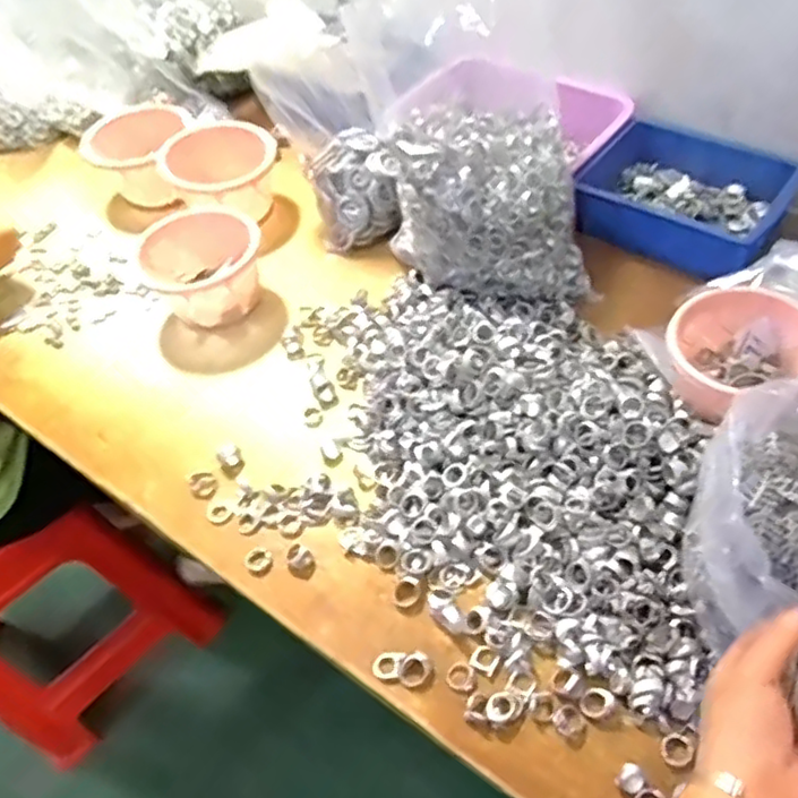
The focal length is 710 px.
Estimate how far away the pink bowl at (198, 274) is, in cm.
86.7
